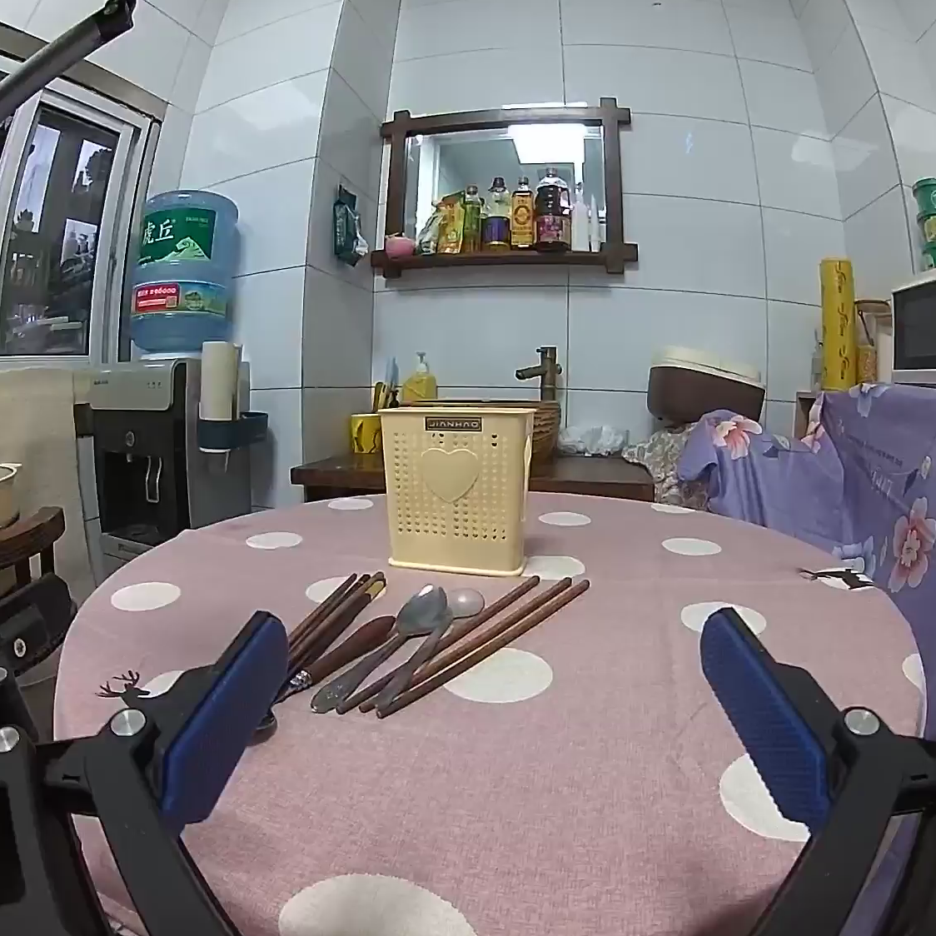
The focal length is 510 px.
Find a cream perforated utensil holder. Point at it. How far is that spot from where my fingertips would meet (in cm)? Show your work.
Where the fingertips would meet: pixel (497, 609), depth: about 12.9 cm
Cream perforated utensil holder: pixel (456, 465), depth: about 46.6 cm
Ahead = object depth - fingertip depth = 46.6 - 12.9 = 33.7 cm
Right of the fingertips: about -3.4 cm
Down from the fingertips: about -3.9 cm
Total distance = sqrt(ahead^2 + right^2 + down^2) = sqrt(33.7^2 + (-3.4)^2 + (-3.9)^2) = 34.1 cm
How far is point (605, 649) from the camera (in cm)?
33.1
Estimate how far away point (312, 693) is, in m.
0.268
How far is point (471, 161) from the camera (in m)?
1.387
